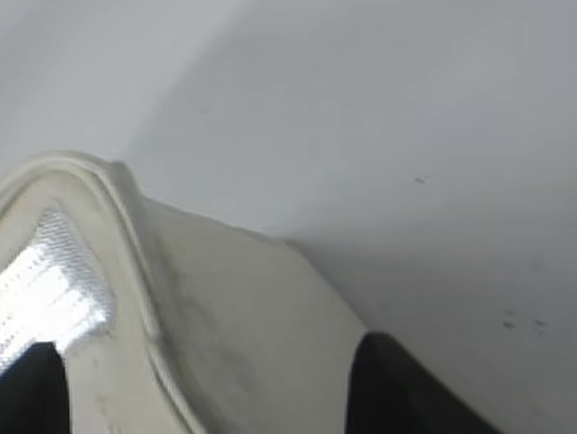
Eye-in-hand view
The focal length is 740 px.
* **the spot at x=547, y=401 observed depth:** 25.6 cm
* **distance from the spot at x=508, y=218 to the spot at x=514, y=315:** 3.4 cm
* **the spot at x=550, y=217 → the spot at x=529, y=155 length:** 2.4 cm
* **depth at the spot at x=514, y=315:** 26.6 cm
